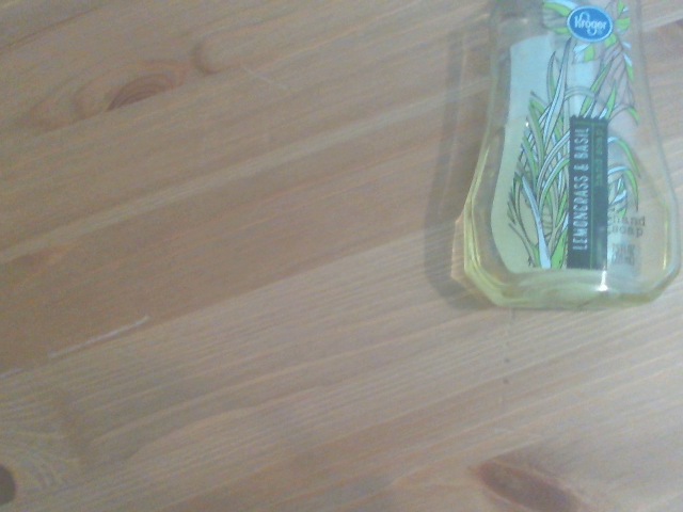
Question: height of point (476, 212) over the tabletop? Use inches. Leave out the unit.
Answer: 1.1

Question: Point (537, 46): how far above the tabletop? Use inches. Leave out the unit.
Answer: 1.4

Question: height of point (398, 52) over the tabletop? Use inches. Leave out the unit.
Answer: 0.0

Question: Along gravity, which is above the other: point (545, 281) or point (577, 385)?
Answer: point (545, 281)

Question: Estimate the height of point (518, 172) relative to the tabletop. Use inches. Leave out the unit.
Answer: 1.4

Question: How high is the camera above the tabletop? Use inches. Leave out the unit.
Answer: 10.1

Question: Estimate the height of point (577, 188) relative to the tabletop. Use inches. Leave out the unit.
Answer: 1.5

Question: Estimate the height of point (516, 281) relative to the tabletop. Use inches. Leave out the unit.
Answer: 1.4

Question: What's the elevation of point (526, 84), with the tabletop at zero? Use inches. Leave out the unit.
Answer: 1.4

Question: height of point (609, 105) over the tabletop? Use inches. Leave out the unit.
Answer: 1.5

